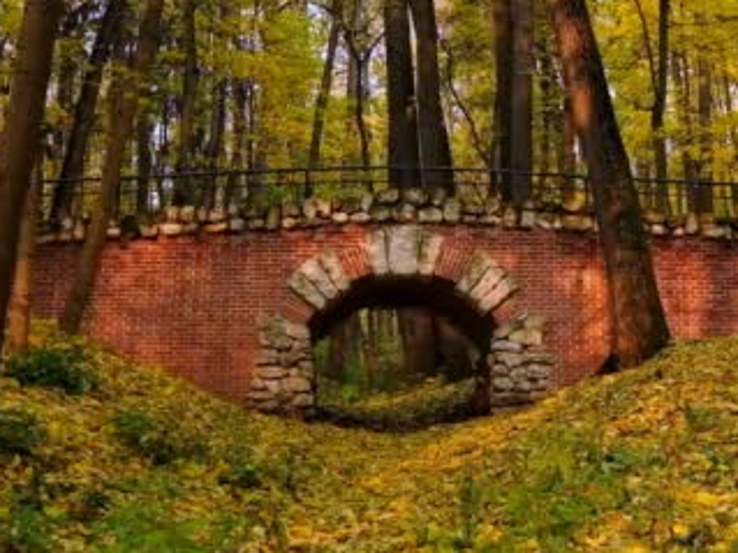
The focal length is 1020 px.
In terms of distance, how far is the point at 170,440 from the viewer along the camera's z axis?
8.77m

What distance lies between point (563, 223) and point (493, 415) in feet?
9.60

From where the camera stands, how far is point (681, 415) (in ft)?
26.5

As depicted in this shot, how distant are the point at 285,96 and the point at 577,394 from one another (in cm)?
1462

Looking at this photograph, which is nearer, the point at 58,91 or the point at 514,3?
the point at 514,3

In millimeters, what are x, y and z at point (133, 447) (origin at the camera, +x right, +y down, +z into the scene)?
(-1877, 1363, 8307)

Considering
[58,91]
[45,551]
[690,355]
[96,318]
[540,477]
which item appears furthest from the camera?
[58,91]

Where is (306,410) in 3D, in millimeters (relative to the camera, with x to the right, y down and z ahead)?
(-875, 1892, 14580)

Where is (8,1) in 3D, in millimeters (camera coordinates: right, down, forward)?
(-3891, -2976, 11182)

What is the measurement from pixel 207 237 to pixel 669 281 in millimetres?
6694

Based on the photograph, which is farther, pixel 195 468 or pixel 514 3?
pixel 514 3

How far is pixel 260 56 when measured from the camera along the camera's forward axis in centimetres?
1981

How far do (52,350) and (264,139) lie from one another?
52.5 feet

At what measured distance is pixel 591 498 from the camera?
6126 mm

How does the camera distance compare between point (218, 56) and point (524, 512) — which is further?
point (218, 56)

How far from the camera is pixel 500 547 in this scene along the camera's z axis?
4.62 metres

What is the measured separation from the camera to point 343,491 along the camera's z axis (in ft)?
28.3

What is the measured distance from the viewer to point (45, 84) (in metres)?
6.59

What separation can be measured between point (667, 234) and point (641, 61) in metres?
9.40

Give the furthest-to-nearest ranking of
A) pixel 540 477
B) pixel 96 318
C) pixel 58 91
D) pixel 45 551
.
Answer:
1. pixel 58 91
2. pixel 96 318
3. pixel 540 477
4. pixel 45 551

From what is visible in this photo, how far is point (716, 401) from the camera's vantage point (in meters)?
8.29

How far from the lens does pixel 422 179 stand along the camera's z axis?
17.3 meters

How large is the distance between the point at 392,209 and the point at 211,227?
262cm
